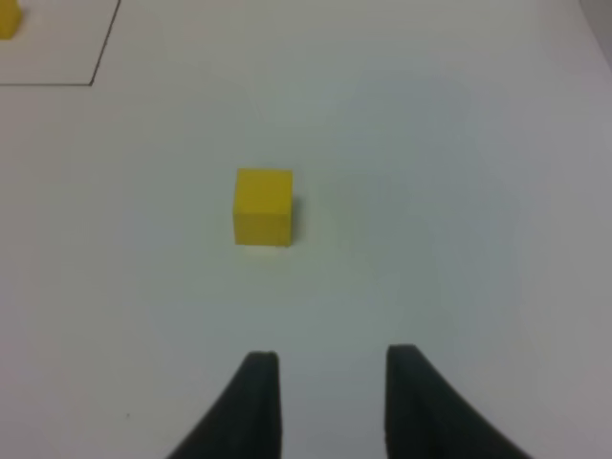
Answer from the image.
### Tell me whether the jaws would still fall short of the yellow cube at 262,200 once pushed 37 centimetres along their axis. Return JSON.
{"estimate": false}

